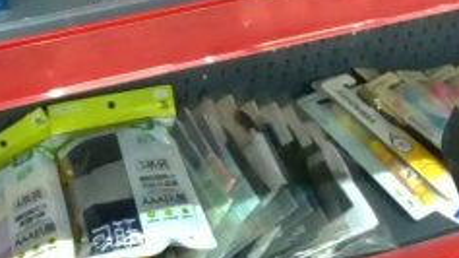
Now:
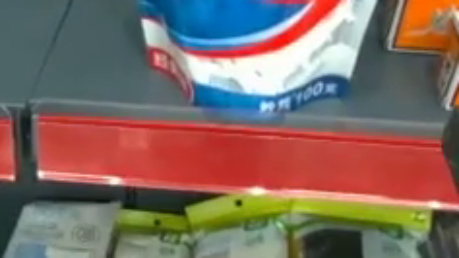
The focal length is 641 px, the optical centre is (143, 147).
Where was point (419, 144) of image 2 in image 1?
[82, 30]
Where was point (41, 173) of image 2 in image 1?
out of view
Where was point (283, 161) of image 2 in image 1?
out of view
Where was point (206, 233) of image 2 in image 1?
out of view
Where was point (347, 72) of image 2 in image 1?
out of view
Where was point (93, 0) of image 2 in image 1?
out of view
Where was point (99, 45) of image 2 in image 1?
out of view
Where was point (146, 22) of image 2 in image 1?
out of view
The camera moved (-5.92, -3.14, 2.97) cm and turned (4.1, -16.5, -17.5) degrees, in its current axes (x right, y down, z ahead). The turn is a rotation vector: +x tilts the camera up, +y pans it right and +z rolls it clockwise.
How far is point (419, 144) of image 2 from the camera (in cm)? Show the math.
Match in image 1: (82, 30)
Lens distortion: small
With the camera's turn undone = (82, 30) rotated by (-4.1, 16.5, 17.5) degrees = (297, 90)
Disparity in x = 297 - 419 = -122 px
Pixels from centre = 297 - 143 = 154 px
Depth = (focal length × move right - pixels from centre × move ahead) / disparity = (641 × (-5.92) - 154 × 2.97) / (-122) = (-3794.72 - 457.38) / (-122) = -4252.1 / (-122) = 34.9 cm
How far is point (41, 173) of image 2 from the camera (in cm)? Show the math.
Match in image 1: out of view, so can't triangulate
Estimated depth ≈ 38.4 cm
